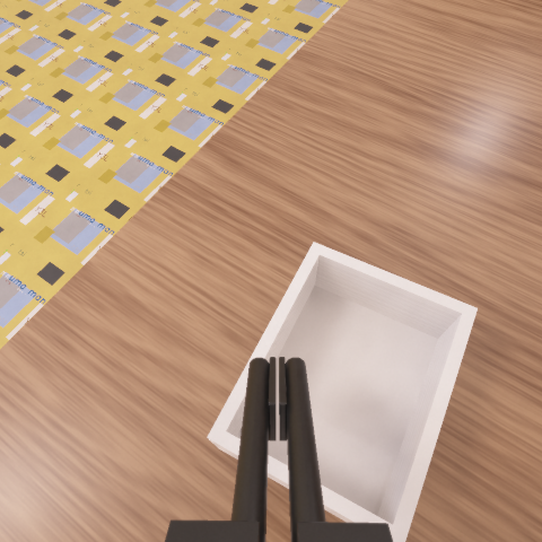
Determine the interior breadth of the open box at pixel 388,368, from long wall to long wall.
about 70 millimeters
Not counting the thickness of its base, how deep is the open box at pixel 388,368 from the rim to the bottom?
about 33 millimeters
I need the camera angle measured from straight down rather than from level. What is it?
about 29 degrees
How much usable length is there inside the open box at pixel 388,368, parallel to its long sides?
about 93 millimeters
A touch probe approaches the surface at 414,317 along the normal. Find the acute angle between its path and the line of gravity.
about 90 degrees
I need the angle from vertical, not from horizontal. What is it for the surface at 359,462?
about 90 degrees
